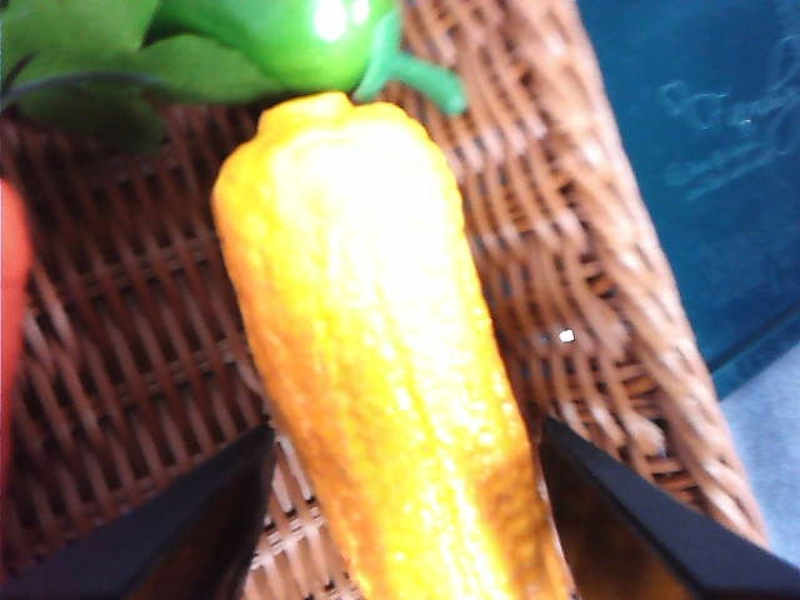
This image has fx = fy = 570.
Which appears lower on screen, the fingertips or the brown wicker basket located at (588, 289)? In the frame, the fingertips appear lower than the brown wicker basket located at (588, 289).
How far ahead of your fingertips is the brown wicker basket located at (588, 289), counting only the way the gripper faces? Close to 6 mm.
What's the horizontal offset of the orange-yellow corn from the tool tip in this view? 7 mm to the left.
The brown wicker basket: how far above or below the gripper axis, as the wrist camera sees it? Should be 32 mm up.
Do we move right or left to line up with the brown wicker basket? Right, that's it.
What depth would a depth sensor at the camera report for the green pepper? Depth: 99 mm.
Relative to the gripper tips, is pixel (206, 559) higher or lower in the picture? Pixel (206, 559) is lower in the picture.
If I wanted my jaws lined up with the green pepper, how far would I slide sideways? Just about 20 mm to the left.
